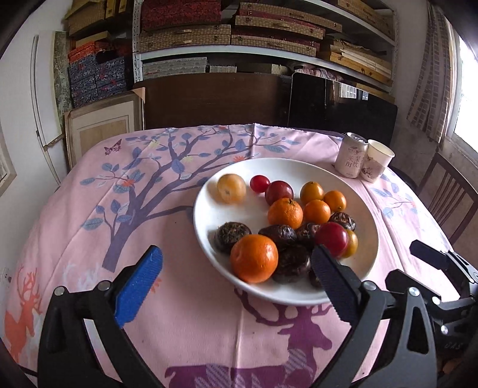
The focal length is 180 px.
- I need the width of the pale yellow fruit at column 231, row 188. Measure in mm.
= 40
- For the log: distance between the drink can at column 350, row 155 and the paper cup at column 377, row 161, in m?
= 0.068
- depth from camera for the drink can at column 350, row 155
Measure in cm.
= 32.6
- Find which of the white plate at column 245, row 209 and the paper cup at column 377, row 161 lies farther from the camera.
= paper cup
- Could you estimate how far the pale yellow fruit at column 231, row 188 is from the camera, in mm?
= 248
